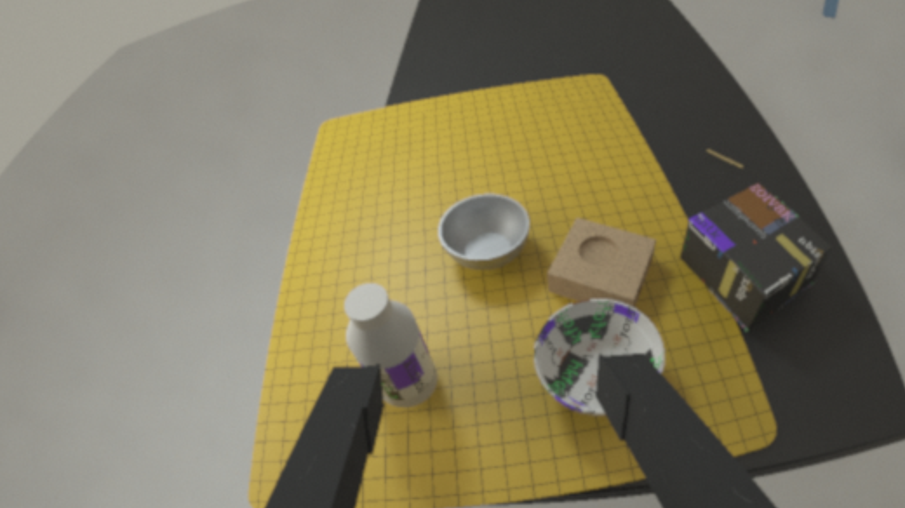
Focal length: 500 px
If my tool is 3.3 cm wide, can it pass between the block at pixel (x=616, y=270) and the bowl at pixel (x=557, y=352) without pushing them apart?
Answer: no
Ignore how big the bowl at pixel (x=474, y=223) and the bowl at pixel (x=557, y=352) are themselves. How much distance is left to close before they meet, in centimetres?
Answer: 7.7
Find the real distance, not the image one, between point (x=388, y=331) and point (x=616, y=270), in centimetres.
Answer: 20.4
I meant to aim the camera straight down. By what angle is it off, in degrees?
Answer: 43
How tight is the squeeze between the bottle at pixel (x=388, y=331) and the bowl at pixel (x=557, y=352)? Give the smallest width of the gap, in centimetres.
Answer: 8.1
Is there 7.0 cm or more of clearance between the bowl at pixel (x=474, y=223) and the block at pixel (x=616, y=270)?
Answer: no
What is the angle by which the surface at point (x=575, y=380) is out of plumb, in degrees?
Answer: 90
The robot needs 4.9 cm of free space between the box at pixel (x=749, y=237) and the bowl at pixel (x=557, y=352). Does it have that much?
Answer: yes
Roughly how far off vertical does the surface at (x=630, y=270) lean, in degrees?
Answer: 90
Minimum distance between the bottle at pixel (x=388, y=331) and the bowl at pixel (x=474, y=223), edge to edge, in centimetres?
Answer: 8.4
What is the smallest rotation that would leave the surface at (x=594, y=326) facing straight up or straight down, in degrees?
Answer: 57
